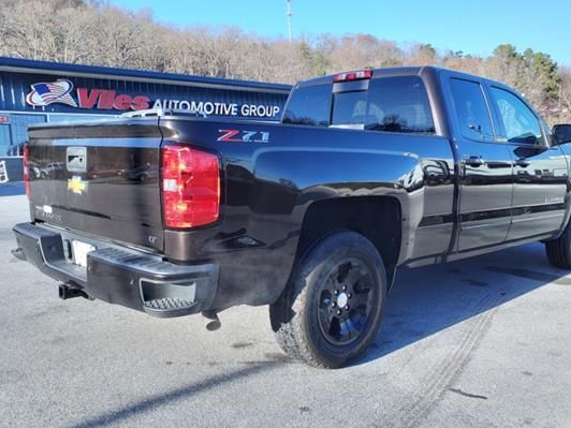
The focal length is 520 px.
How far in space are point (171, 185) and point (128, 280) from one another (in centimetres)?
56

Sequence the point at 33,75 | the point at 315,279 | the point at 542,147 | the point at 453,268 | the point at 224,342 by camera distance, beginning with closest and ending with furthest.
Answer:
1. the point at 315,279
2. the point at 224,342
3. the point at 542,147
4. the point at 453,268
5. the point at 33,75

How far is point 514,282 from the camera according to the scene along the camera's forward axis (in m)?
5.55

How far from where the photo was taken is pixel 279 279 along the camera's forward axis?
304 cm

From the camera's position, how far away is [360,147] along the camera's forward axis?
337cm

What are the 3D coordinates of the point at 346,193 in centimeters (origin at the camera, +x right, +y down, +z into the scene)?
(38, -13, 328)

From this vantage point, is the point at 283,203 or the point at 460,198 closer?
the point at 283,203

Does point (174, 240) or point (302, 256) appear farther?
point (302, 256)

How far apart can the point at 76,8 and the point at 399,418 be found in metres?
61.1

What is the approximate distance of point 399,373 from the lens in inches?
133

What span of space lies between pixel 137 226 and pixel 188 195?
48 centimetres

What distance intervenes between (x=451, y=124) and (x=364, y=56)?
74.2m

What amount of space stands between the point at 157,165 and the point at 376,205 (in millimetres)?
1674

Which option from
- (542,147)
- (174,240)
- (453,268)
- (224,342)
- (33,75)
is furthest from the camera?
(33,75)

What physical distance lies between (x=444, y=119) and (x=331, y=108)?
45.3 inches

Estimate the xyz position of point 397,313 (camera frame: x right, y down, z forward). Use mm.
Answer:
(991, 882, 4559)

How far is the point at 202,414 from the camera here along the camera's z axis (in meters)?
2.90

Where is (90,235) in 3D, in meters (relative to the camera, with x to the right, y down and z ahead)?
(-1.22, 0.14, 3.33)

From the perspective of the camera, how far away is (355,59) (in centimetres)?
7094

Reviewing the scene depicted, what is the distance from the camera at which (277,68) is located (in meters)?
50.8

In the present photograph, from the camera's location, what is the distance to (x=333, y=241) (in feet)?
10.9

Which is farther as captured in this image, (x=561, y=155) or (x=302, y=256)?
(x=561, y=155)

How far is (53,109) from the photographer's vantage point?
70.6ft
